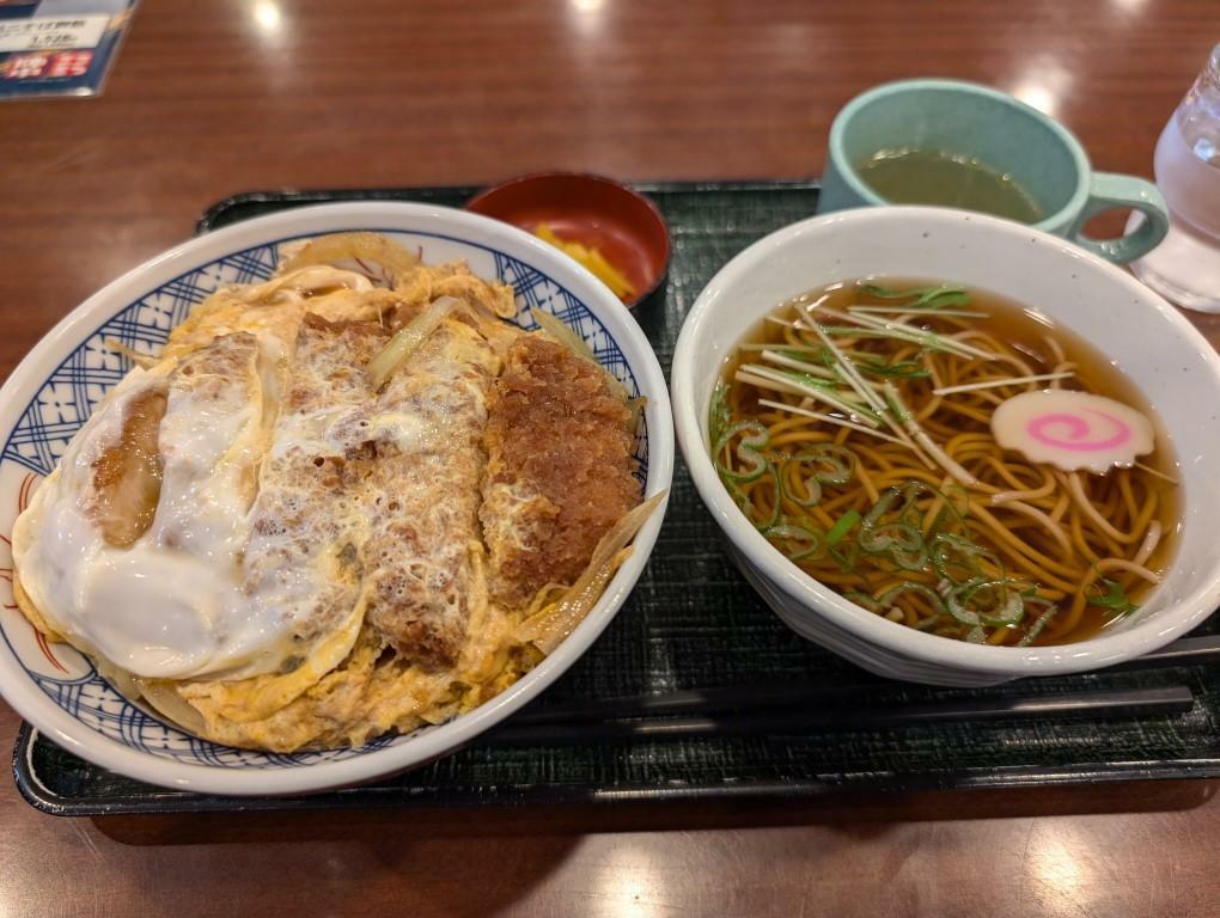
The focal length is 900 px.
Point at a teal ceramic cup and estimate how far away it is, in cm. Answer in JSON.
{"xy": [995, 150], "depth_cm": 34.9}
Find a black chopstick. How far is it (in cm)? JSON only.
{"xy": [849, 720], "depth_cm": 24.1}
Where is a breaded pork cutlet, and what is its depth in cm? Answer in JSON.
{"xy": [550, 467], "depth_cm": 23.6}
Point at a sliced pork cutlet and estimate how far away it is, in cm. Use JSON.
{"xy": [427, 495], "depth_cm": 22.9}
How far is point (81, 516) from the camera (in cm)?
22.1
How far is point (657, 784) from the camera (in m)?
0.24
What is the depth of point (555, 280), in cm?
28.2
